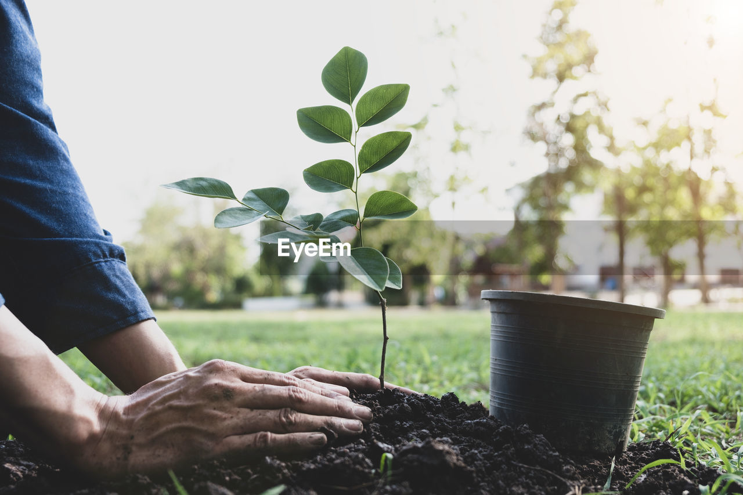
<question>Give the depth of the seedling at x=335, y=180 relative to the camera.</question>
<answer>50.8 cm.</answer>
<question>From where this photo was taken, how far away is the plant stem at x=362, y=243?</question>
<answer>48.9 cm.</answer>
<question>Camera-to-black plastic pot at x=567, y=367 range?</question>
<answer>51.8 cm.</answer>
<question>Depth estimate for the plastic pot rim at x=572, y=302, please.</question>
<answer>51.1 cm.</answer>
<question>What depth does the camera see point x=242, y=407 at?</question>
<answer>44.2 cm.</answer>
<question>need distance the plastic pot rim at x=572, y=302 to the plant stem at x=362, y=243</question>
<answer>15.8 cm.</answer>
